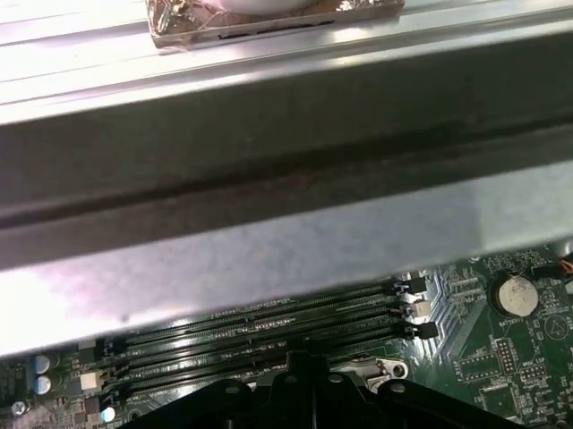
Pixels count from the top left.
### Quick one: depth of the point at <170, 17>?
Options: 1 inch | 5 inches | 8 inches | 3 inches
8 inches

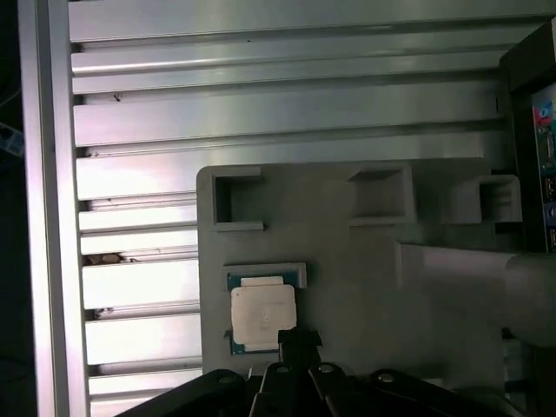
### Quick one: depth of the point at <453, 318>?
Options: 28 inches | 17 inches | 10 inches
10 inches

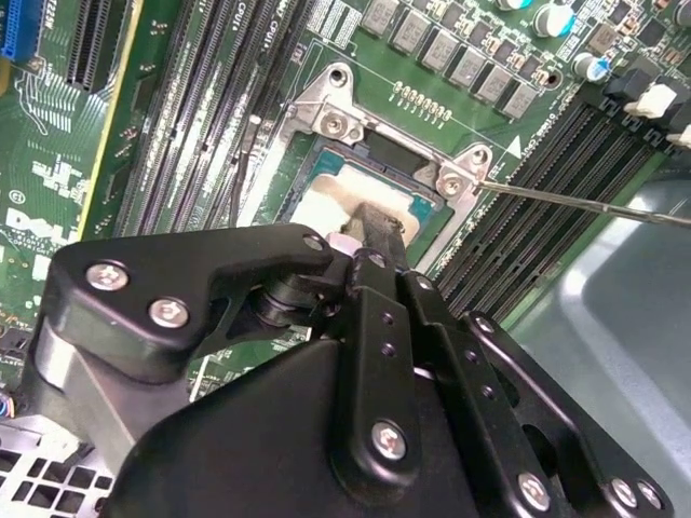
### Quick one: depth of the point at <53, 196>?
Options: 3 inches | 6 inches | 2 inches
6 inches

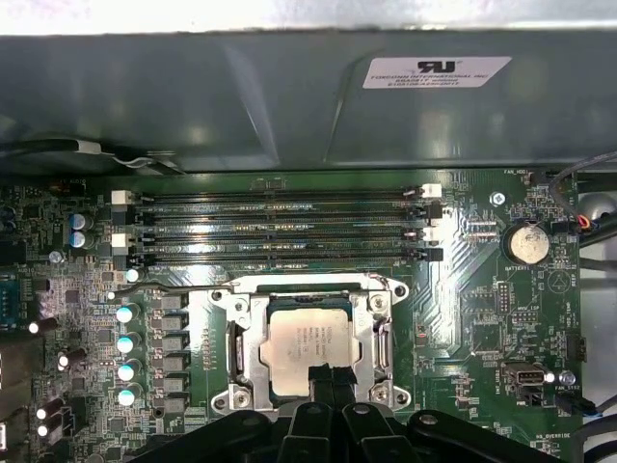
### Quick one: depth of the point at <540, 413>?
Options: 12 inches | 5 inches | 8 inches
8 inches

